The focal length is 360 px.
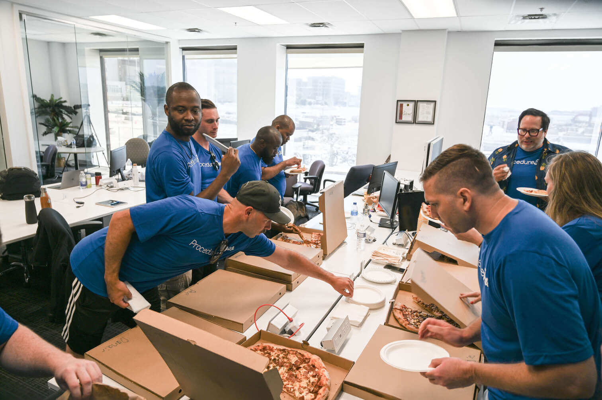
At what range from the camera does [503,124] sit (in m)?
5.73

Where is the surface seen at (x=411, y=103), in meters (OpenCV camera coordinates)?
(1.76, -1.55, 5.76)

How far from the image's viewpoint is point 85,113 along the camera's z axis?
6.15 metres

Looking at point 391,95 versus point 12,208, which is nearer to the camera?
point 12,208

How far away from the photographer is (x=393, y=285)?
206 cm

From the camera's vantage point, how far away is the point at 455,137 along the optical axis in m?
5.85

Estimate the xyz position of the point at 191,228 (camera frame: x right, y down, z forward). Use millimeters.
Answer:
(-472, 123, 1548)

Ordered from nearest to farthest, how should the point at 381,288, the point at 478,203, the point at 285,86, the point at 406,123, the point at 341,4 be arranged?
the point at 478,203
the point at 381,288
the point at 341,4
the point at 406,123
the point at 285,86

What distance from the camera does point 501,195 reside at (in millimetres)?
1107

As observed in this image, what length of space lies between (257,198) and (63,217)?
1.81 meters

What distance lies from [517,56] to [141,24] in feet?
19.7

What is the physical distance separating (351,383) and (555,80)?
5.99 m

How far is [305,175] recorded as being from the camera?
19.0ft

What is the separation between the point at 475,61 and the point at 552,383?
18.5 ft

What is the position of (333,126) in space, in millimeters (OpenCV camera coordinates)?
(629, -1449, 7055)

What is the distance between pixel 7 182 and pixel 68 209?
641 millimetres

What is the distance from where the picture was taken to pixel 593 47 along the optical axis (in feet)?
16.7

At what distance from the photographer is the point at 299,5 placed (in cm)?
434

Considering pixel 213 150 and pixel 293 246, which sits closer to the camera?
pixel 293 246

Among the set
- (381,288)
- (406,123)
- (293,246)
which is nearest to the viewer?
(381,288)

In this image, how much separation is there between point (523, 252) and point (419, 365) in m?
0.61

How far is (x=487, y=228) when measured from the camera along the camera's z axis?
43.1 inches

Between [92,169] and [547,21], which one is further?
[92,169]
